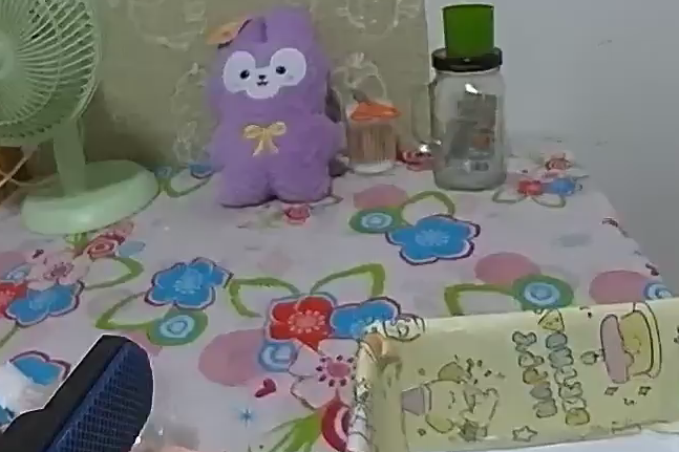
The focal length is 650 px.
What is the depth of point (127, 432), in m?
0.091
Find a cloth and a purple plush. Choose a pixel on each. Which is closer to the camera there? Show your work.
Cloth: pixel (251, 308), depth ≈ 49.4 cm
Purple plush: pixel (274, 143), depth ≈ 65.6 cm
Compare the depths: 49.4 < 65.6
Closer: cloth
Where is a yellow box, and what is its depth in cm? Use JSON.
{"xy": [525, 380], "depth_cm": 30.8}
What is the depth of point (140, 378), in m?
0.099
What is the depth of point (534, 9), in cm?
76.4
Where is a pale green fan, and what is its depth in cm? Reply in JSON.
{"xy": [5, 24], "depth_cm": 50.0}
